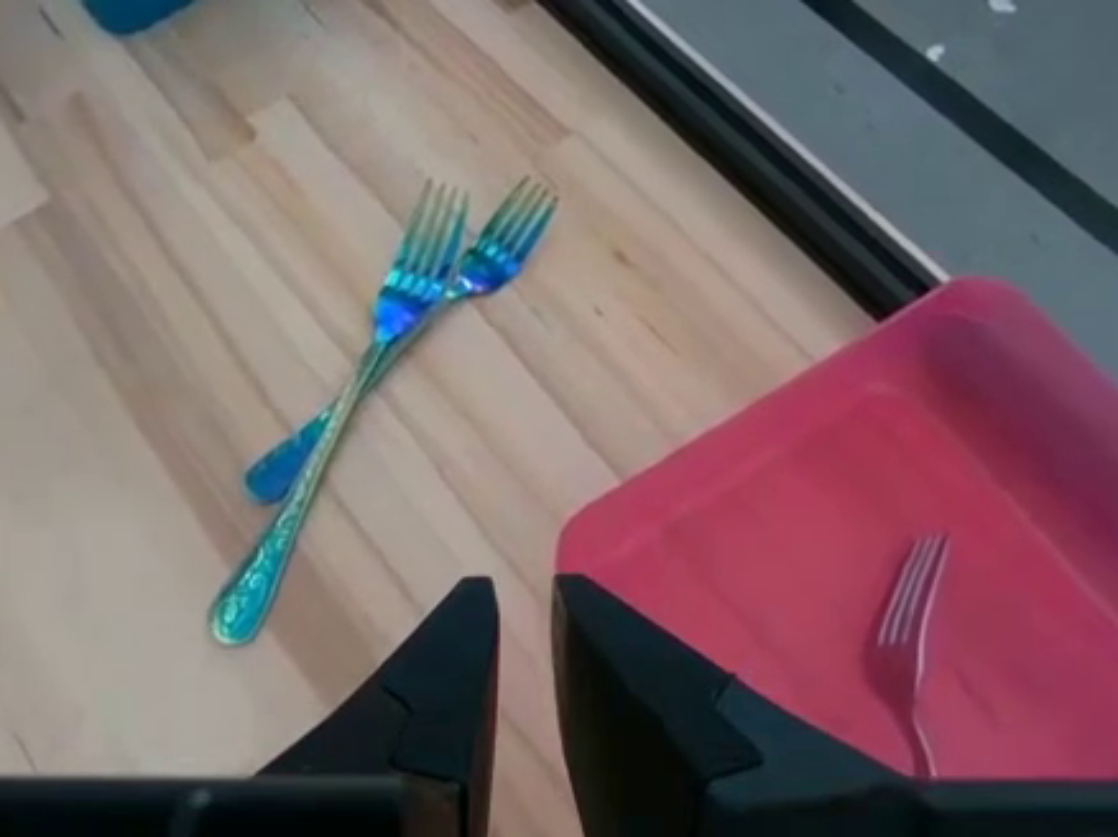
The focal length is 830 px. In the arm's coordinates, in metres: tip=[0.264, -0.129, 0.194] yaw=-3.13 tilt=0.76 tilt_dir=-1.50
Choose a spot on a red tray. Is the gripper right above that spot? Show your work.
Red tray: at (1073, 486)
Spot straight below the gripper: (516, 734)
Gap right in the picture: about 0.200 m
Gap up in the picture: about 0.081 m
Picture right, in the arm's axes = (cos(yaw), sin(yaw)) = (cos(-3.13), sin(-3.13)) = (-1.000, -0.012)
Picture up, in the arm's axes = (-sin(yaw), cos(yaw)) = (0.012, -1.000)
Move = gap right * picture right + gap up * picture up = 0.200 * (-1.000, -0.012) + 0.081 * (0.012, -1.000) = (-0.199, -0.083) m
Goal = tip + move = (0.264, -0.129) + (-0.199, -0.083) = (0.065, -0.212) m
Length of the move = sqrt((-0.199)^2 + (-0.083)^2) = 0.216 m
Lined up (within 0.02 m)? 0.216 >= 0.02, so no
